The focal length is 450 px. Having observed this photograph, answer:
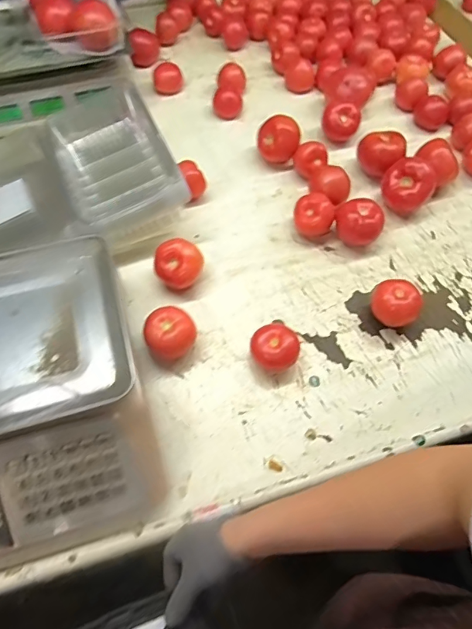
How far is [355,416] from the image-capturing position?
608mm

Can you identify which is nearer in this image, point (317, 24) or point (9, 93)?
point (9, 93)

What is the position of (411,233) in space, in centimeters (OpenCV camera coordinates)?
(30.3, -13.9, 76.9)

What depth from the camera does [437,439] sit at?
574mm

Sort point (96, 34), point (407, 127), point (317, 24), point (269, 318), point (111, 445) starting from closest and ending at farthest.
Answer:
point (111, 445) < point (269, 318) < point (96, 34) < point (407, 127) < point (317, 24)

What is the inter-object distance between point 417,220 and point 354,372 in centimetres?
32.5

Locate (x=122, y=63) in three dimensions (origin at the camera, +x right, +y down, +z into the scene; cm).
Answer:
(-21.7, -47.8, 85.0)

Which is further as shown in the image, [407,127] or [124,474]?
[407,127]

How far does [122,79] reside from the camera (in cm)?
85.2

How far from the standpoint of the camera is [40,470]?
509 millimetres

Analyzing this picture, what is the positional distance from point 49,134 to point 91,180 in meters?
0.10

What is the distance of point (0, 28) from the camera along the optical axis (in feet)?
2.63

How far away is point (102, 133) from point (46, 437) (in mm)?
569

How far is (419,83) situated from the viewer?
91.1 cm

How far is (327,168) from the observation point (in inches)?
30.16

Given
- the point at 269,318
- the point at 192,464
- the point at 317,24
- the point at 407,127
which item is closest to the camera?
the point at 192,464

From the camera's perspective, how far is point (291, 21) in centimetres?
101.4

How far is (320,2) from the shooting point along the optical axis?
1.05m

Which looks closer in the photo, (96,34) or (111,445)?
(111,445)

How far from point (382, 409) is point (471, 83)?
0.72m

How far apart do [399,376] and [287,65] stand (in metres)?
0.73

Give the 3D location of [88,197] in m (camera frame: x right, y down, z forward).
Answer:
(-0.254, -0.201, 0.766)

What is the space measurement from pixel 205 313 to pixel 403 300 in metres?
0.29
